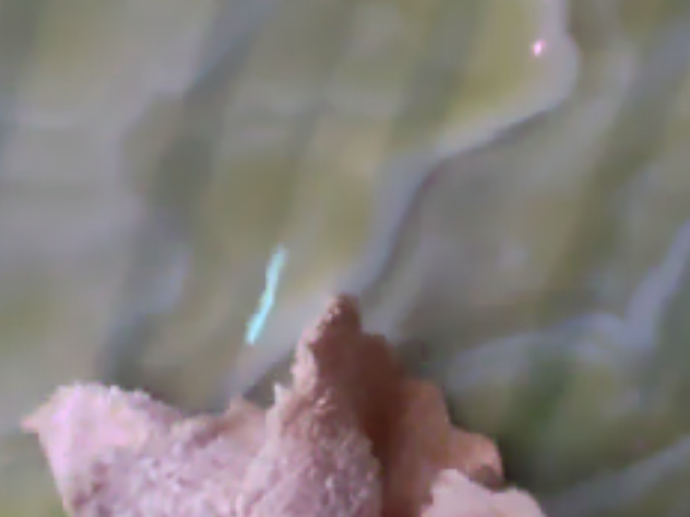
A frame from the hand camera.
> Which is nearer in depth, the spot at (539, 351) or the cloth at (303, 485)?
The cloth at (303, 485)
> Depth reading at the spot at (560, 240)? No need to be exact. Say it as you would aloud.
Two hundred fifty-nine millimetres
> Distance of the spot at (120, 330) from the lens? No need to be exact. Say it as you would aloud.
Two hundred sixty-six millimetres
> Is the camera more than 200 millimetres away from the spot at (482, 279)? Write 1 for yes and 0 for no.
1
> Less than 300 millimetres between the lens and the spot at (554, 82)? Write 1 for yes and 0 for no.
1
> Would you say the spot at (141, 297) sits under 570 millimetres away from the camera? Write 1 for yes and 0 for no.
1
